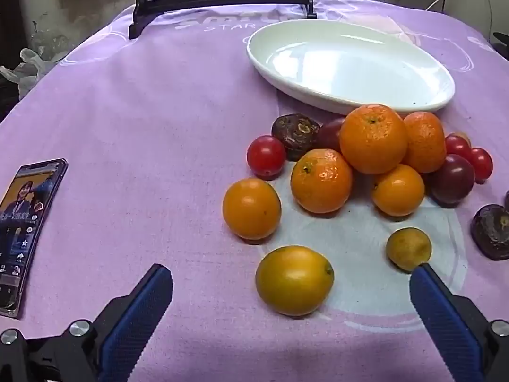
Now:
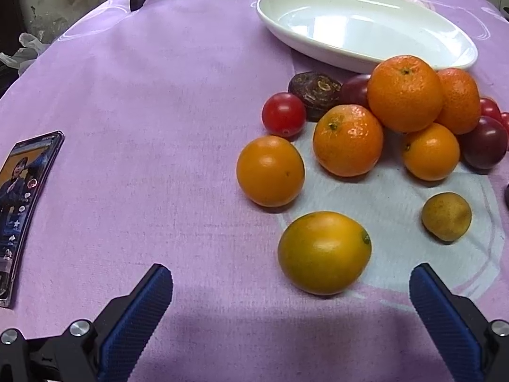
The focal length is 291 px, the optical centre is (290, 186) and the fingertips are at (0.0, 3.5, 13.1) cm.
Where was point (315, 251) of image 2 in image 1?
[285, 279]
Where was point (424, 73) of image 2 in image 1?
[389, 122]
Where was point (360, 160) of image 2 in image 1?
[331, 200]
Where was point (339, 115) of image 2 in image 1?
[313, 159]
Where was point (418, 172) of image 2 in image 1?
[385, 208]
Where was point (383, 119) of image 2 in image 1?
[352, 163]
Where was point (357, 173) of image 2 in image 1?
[328, 210]
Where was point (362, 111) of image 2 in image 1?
[334, 156]
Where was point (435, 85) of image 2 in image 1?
[400, 131]
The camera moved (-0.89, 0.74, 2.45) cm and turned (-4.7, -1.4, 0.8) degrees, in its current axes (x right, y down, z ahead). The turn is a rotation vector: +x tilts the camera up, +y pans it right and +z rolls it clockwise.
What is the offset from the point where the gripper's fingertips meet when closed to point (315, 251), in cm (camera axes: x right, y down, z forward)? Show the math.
In image 1: (285, 279)
Lens distortion: small
Corrected for the turn = (285, 279) rotated by (4.7, 1.4, -0.8) degrees = (293, 253)
Disparity in x = 293 - 315 = -22 px
Pixels from centre = 293 - 290 = 3 px
Depth = (focal length * move right - pixels from centre * move ahead) / disparity = (291 * (-0.89) - 3 * 2.45) / (-22) = (-258.99 - 7.35) / (-22) = -266.34 / (-22) = 12.1 cm
Right of the camera = (x - centre x) * depth / focal length = (315 - 290) * 12.1 / 291 = 1.0 cm
Down from the camera = (y - centre y) * depth / focal length = (251 - 186) * 12.1 / 291 = 2.7 cm
From the fingertips = (right, down, depth) - fingertips = (1.0, 2.7, 12.1) - (0.0, 3.5, 13.1) = (1.0, -0.8, -1.0) cm
Between the fingers? yes
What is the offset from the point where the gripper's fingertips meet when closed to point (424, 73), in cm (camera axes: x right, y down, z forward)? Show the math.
In image 1: (389, 122)
Lens distortion: too large to triangulate
Estimated depth ≈ 13.8 cm
Right of the camera ≈ 7.3 cm
Down from the camera ≈ -6.1 cm
From the fingertips = (right, down, depth) - fingertips = (7.3, -6.1, 13.8) - (0.0, 3.5, 13.1) = (7.3, -9.6, 0.7) cm
Between the fingers? no
